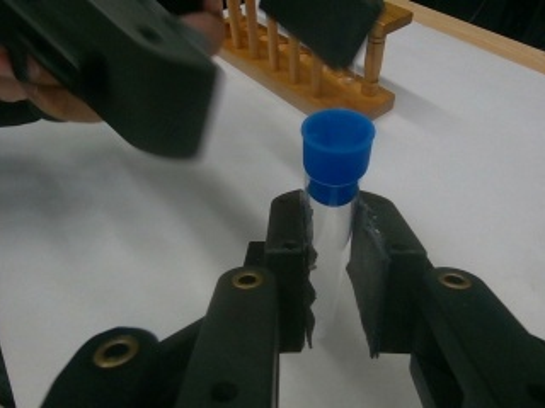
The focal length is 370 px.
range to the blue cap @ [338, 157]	7 cm
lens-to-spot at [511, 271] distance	22 cm
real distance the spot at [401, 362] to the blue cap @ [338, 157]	16 cm
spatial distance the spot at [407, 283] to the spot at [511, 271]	19 cm
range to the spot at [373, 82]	31 cm
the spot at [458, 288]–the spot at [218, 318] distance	4 cm
